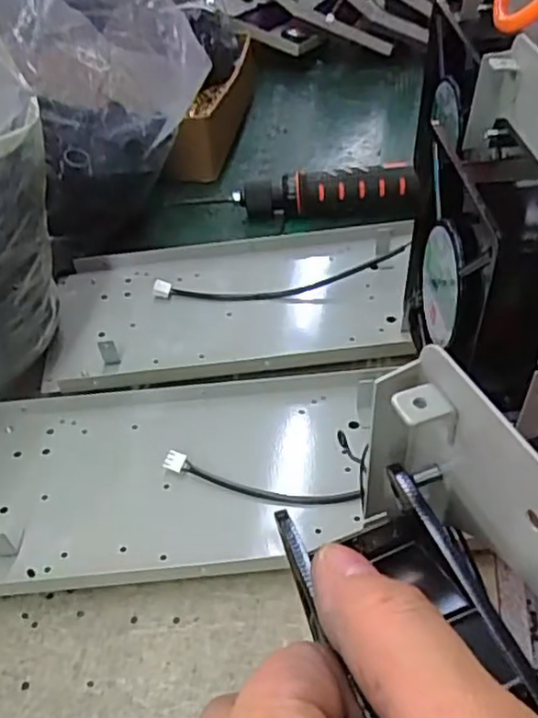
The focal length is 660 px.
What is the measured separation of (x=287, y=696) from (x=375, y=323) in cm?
43.8

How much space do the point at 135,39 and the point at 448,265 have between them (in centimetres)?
44.2

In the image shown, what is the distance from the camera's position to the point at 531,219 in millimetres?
312

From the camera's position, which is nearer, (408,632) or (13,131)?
(408,632)

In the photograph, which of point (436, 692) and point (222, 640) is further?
point (222, 640)

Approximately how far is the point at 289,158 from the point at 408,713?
0.735m

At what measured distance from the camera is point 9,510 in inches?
16.64

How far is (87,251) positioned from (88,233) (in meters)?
0.021

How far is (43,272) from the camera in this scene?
0.487m

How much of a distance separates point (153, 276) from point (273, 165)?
0.256m

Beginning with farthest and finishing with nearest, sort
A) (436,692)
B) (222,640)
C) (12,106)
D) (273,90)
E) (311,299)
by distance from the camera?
1. (273,90)
2. (311,299)
3. (12,106)
4. (222,640)
5. (436,692)

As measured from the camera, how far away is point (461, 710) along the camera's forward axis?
106mm

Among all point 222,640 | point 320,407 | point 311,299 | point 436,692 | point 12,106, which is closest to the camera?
point 436,692

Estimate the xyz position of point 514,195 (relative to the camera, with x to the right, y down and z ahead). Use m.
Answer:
(0.109, -0.071, 0.303)

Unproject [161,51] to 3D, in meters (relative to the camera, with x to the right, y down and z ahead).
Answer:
(-0.097, -0.273, 0.640)

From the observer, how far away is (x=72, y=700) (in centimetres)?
33.8

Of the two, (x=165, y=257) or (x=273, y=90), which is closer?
(x=165, y=257)

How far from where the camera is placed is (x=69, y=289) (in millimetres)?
608

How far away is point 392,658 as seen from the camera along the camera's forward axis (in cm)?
12.3

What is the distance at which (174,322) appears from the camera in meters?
0.561

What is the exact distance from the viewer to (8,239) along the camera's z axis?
433mm

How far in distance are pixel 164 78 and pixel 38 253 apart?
0.280 m

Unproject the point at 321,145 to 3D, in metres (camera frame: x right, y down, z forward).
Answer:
(0.062, -0.244, 0.807)
